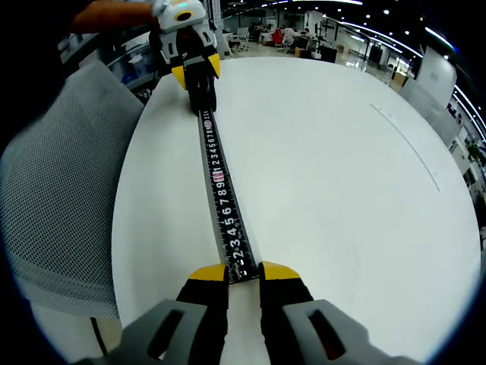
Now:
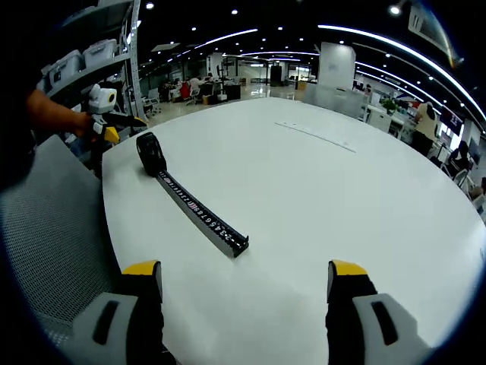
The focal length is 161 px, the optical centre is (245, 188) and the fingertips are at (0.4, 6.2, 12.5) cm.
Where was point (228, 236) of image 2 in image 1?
[236, 241]
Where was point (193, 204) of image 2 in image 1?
[220, 175]
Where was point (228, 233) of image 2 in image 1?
[238, 237]
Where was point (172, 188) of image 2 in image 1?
[207, 138]
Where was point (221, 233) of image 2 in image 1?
[229, 231]
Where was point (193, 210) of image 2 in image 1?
[214, 183]
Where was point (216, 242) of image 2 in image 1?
[217, 239]
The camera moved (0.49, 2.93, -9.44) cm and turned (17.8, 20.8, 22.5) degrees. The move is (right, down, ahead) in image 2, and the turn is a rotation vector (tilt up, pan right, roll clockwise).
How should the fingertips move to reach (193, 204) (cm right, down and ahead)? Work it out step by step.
Same point in image 1: (220, 175)
Lens distortion: small
With the camera's turn undone = (220, 175) rotated by (-17.8, -20.8, -22.5) degrees = (159, 252)
Disparity in y = 252 - 204 = 48 px
Pixels from centre = 252 - 188 = 64 px
Depth = (focal length * move down - pixels from centre * move ahead) / disparity = (161 * 2.93 - 64 * (-9.44)) / 48 = (471.73 - (-604.16)) / 48 = 1075.89 / 48 = 22.4 cm
Right of the camera ~ -7.6 cm
Down from the camera ~ 2.5 cm
From the fingertips = (right, down, depth) - fingertips = (-7.6, 2.5, 22.4) - (0.4, 6.2, 12.5) = (-8.0, -3.7, 9.9) cm
Would the fingertips close on that exact spot? no
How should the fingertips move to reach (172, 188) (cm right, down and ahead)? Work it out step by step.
Same point in image 1: (207, 138)
Lens distortion: too large to triangulate
Estimated depth ~ 26.2 cm
Right of the camera ~ -12.7 cm
Down from the camera ~ 0.0 cm
From the fingertips = (right, down, depth) - fingertips = (-12.7, 0.0, 26.2) - (0.4, 6.2, 12.5) = (-13.1, -6.2, 13.7) cm
Would the fingertips close on that exact spot? no
